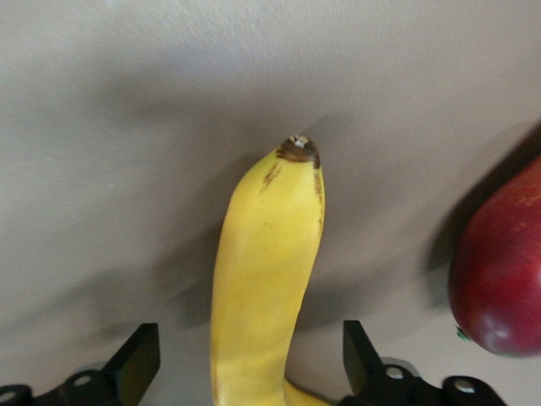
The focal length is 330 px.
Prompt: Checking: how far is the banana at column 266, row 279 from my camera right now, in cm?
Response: 11.8 cm

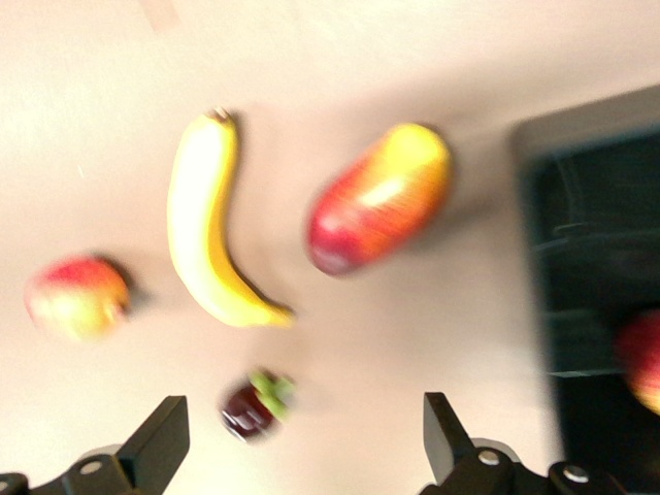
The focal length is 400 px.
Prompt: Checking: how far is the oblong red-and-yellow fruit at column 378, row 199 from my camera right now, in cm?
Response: 24.4 cm

